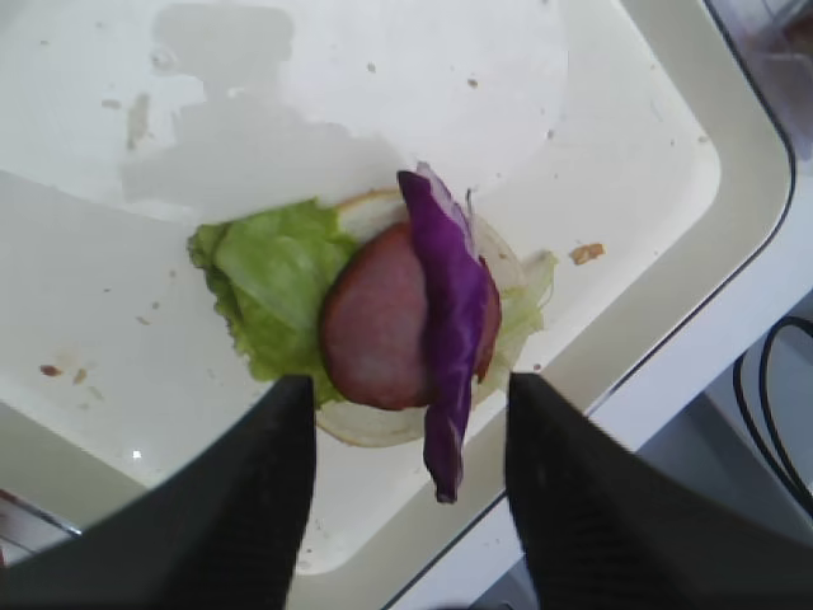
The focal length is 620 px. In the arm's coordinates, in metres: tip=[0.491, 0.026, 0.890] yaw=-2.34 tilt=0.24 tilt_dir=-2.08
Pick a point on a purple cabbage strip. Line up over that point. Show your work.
Purple cabbage strip: at (441, 231)
Spot straight below the gripper: (355, 299)
Offset right in the image ≈ 0.025 m
Offset up in the image ≈ 0.020 m
Image right, in the arm's axes = (cos(yaw), sin(yaw)) = (cos(-2.34), sin(-2.34)) = (-0.696, -0.718)
Image up, in the arm's axes = (-sin(yaw), cos(yaw)) = (0.718, -0.696)
Move = offset right × image right + offset up × image up = 0.025 × (-0.696, -0.718) + 0.020 × (0.718, -0.696) = (-0.003, -0.032) m
New position = tip + move = (0.491, 0.026) + (-0.003, -0.032) = (0.488, -0.006) m
Length of the move = √((-0.003)² + (-0.032)²) = 0.032 m
Already lined up (within 0.02 m)? 0.032 ≥ 0.02, so no
